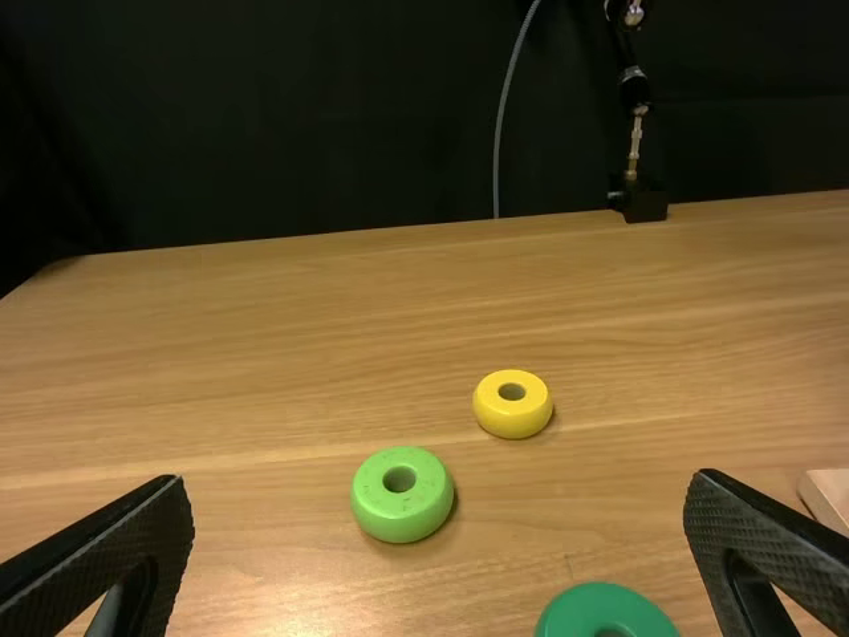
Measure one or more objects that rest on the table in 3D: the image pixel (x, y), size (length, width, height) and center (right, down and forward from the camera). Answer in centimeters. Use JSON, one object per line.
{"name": "yellow wooden ring", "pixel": [507, 404], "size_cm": [4.7, 3.8, 2.0], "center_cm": [5.3, 5.5, 31.6]}

